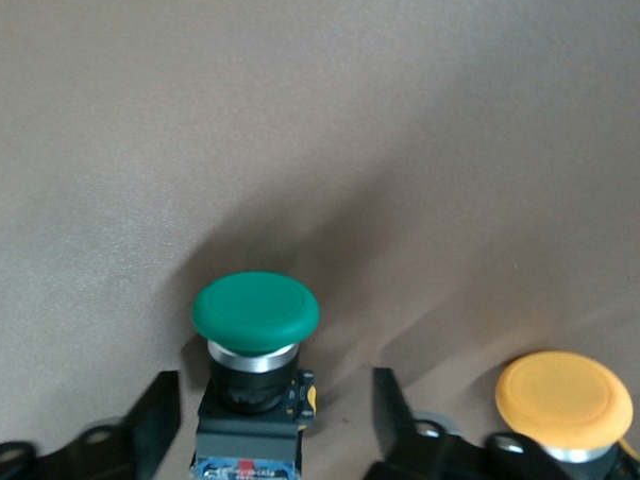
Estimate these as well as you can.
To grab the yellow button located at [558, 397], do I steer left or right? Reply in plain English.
Horizontally, the yellow button located at [558, 397] is offset from the gripper to the right.
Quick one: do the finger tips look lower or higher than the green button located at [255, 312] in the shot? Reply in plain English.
The finger tips are lower in the shot.
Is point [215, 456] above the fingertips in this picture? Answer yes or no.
No.
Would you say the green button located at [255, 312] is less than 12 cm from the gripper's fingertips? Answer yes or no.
yes
